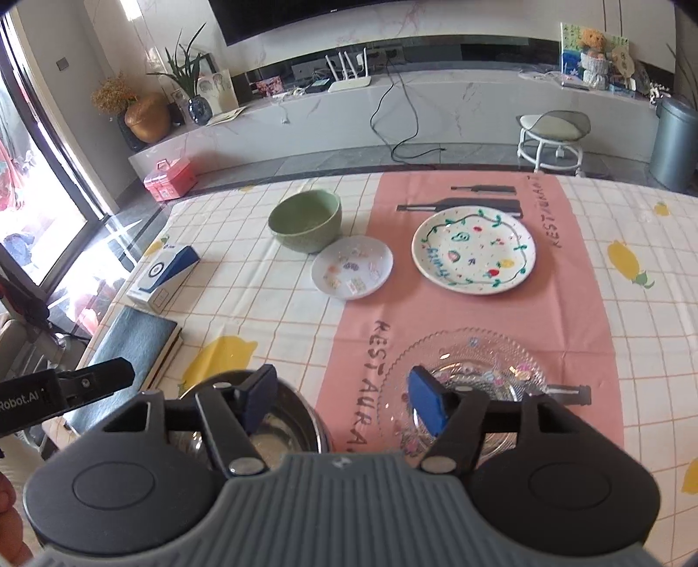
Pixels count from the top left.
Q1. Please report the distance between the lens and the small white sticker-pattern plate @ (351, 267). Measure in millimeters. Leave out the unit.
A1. 394

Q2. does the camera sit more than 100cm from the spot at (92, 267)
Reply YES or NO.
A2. YES

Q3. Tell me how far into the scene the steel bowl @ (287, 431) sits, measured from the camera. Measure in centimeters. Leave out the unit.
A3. 19.3

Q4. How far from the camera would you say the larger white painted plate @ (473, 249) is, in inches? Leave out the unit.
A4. 14.2

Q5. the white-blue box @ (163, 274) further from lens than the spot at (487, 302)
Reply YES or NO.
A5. YES

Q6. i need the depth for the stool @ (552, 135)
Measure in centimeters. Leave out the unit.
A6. 90.9

